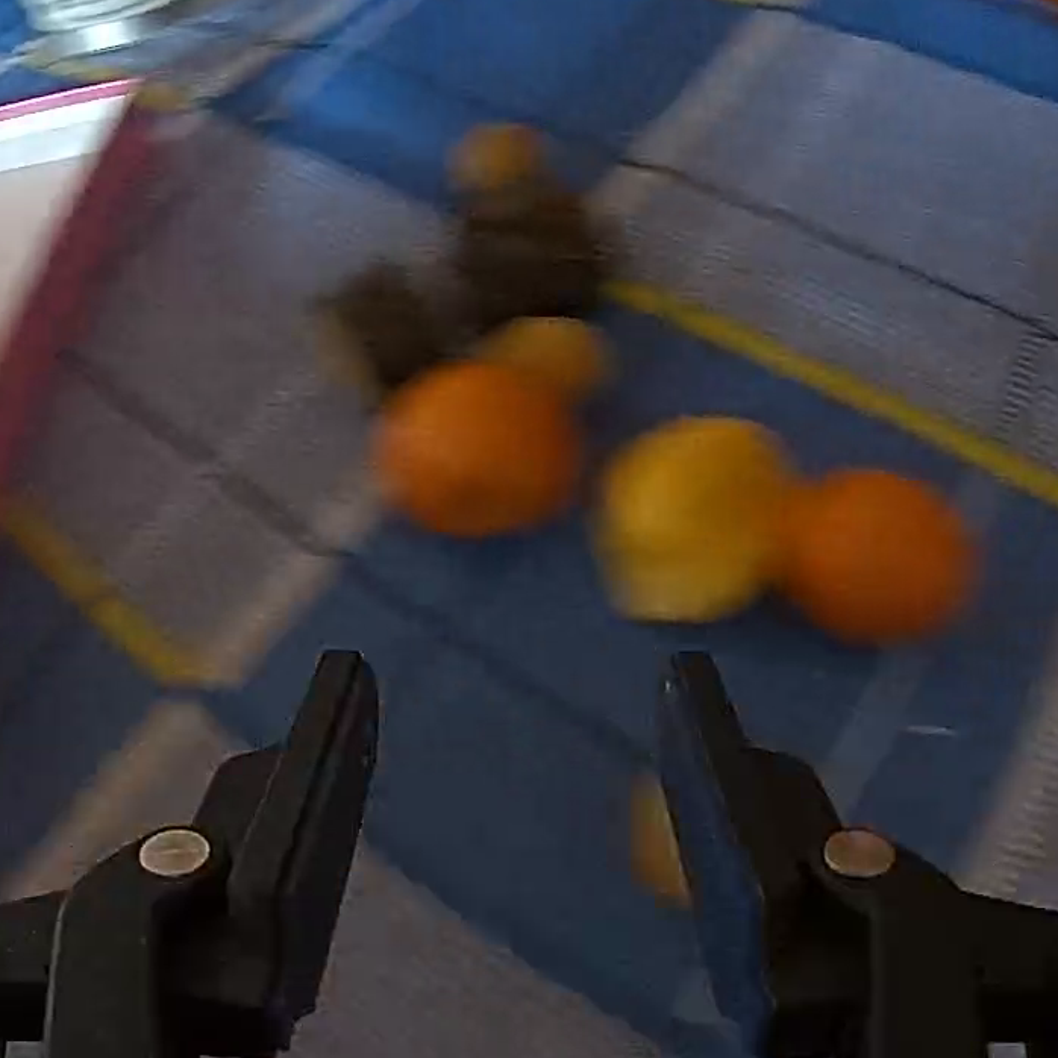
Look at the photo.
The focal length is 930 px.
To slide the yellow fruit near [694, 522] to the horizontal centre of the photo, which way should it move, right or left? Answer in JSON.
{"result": "left"}
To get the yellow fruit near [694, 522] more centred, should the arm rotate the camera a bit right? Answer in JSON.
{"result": "yes"}
